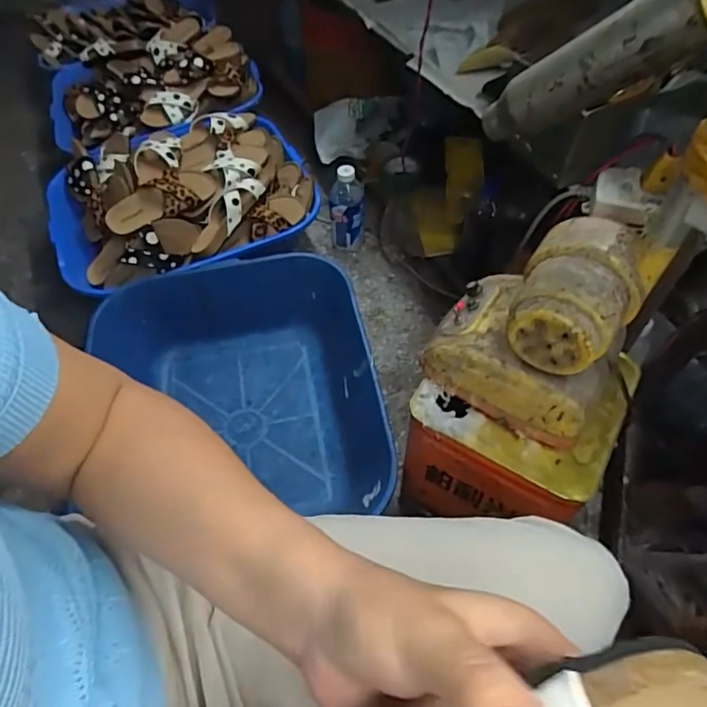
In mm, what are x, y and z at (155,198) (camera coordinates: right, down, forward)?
(-431, -338, 1104)

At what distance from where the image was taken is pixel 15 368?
23.3 centimetres

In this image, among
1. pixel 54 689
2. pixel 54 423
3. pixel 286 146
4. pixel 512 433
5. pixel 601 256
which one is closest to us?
pixel 54 689

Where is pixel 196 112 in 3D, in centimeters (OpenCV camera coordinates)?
(-43.6, -66.8, 140.7)

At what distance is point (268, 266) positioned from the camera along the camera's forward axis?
1.095m

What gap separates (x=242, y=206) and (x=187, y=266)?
18.1 cm

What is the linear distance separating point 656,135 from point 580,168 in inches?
3.37

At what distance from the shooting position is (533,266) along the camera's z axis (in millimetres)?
601

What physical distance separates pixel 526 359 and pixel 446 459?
0.191m

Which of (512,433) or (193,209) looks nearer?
(512,433)

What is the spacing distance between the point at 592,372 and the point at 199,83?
1347mm

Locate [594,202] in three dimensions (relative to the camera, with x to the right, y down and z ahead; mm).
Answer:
(297, -187, 653)

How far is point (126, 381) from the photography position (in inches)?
13.40

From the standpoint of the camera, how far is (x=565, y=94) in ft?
1.455

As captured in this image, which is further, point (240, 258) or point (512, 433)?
point (240, 258)

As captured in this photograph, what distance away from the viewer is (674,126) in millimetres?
663

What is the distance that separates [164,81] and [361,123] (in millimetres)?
602

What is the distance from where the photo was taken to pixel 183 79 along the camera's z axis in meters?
1.468

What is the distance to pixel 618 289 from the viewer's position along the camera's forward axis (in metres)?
0.543

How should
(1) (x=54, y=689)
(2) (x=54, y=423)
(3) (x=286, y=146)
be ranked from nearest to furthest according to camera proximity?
(1) (x=54, y=689)
(2) (x=54, y=423)
(3) (x=286, y=146)

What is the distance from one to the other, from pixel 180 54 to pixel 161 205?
2.351ft

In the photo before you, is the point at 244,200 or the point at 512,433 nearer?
the point at 512,433

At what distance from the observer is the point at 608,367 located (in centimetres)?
63.1
